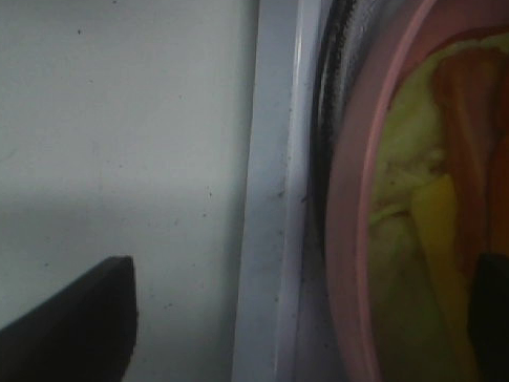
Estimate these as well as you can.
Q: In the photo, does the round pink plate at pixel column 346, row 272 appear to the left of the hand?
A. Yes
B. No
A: B
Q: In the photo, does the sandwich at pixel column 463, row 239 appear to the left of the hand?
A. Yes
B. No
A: B
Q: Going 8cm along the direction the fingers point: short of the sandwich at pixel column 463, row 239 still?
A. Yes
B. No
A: B
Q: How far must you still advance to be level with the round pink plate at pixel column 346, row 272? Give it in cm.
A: 1.5cm
